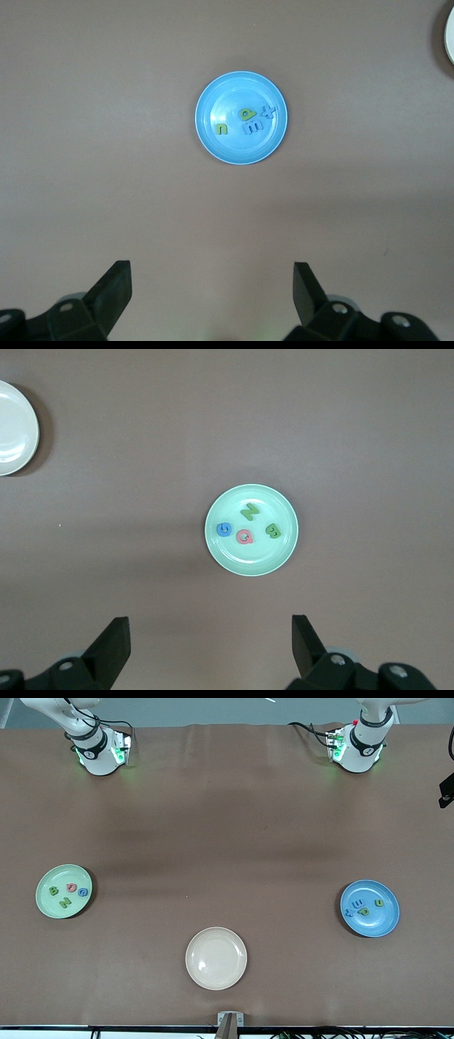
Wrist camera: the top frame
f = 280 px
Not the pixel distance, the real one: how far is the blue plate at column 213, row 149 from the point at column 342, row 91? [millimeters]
309 mm.

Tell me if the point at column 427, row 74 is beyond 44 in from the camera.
No.

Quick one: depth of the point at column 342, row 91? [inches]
23.5 in.

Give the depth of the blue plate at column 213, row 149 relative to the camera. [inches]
23.9 in.

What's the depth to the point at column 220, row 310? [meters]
0.679 m.

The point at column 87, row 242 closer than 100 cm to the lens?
Yes.

